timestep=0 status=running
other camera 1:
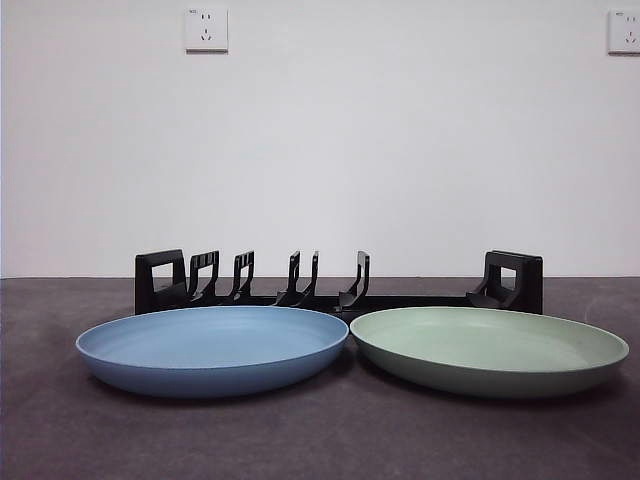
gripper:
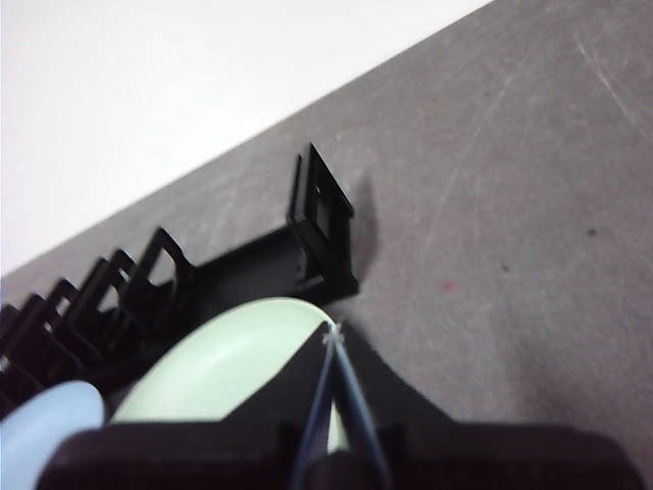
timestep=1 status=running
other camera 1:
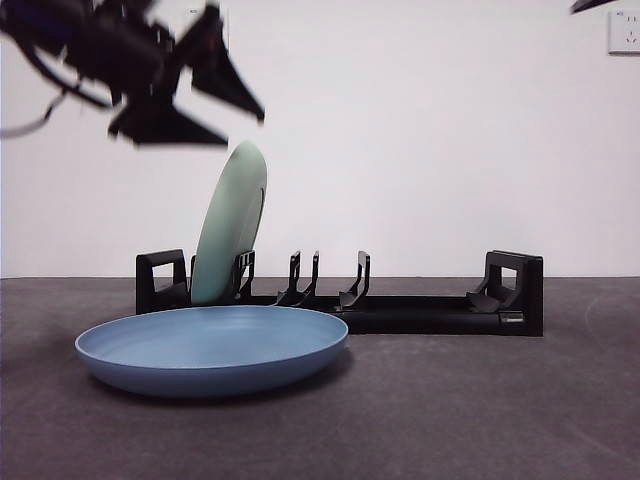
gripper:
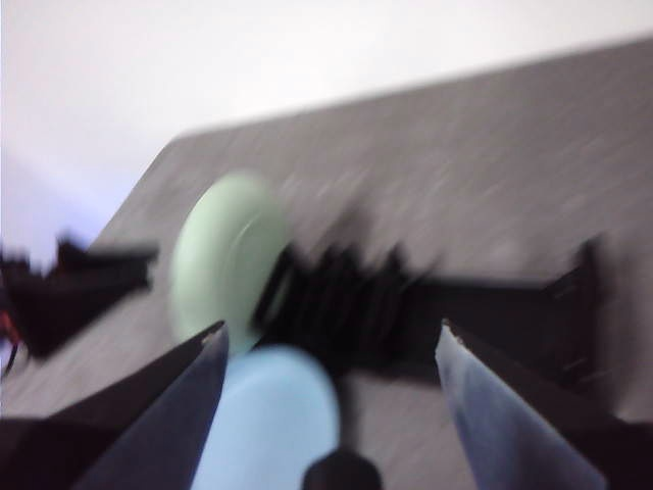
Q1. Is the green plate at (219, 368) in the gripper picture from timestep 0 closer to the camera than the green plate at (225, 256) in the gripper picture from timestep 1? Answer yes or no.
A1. yes

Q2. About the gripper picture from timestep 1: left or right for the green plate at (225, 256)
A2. left

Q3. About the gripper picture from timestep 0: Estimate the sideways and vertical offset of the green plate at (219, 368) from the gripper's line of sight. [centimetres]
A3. left 8.3 and down 13.4

